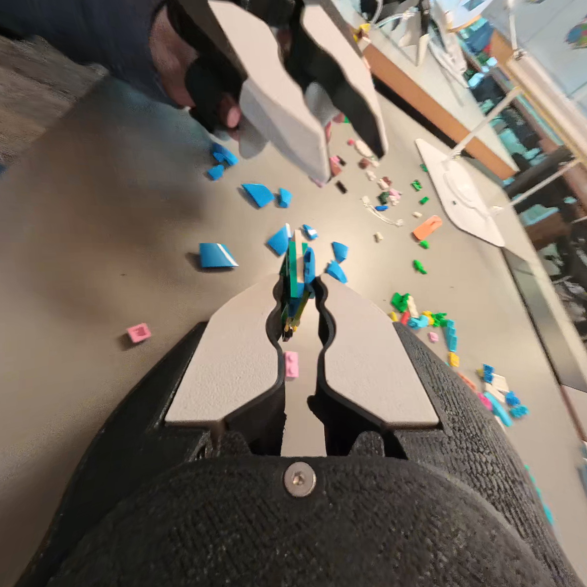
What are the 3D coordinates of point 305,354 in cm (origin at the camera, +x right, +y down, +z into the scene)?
(0.8, 4.2, 18.5)

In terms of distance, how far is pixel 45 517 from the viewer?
10.1 cm

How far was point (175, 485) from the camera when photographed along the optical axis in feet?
0.163

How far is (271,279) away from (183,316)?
6.8 cm

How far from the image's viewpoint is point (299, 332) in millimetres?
191

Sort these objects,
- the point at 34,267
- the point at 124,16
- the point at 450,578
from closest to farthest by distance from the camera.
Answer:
the point at 450,578, the point at 34,267, the point at 124,16

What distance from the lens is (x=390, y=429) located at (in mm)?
62

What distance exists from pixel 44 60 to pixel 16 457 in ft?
5.187

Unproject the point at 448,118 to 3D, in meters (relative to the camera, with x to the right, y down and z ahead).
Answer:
(0.333, -0.375, 0.562)

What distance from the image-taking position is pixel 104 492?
5.3 cm

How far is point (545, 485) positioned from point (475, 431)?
0.309 meters

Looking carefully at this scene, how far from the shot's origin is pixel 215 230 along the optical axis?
0.195 meters

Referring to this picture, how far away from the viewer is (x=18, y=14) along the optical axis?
18.4 cm

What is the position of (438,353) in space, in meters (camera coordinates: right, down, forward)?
(0.142, 0.059, 0.257)

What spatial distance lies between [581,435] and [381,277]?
33.9cm

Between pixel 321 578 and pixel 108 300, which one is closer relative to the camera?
pixel 321 578

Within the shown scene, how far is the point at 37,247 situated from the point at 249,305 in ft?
0.394

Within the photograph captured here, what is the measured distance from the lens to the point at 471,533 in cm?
4.2

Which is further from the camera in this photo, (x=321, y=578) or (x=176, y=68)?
(x=176, y=68)

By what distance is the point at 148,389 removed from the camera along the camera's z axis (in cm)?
7.2

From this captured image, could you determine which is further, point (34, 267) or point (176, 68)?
point (176, 68)

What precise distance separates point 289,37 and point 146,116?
0.403 ft

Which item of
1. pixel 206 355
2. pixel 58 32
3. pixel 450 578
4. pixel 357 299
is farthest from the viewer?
pixel 58 32
